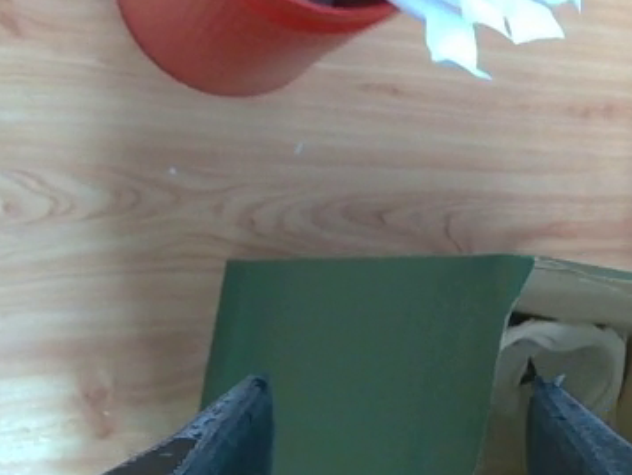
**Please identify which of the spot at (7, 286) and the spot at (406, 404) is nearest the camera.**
spot at (406, 404)

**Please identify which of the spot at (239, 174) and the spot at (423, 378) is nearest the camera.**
spot at (423, 378)

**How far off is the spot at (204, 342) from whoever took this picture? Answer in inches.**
15.2

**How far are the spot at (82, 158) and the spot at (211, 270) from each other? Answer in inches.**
3.1

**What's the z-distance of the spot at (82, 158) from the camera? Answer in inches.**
14.6

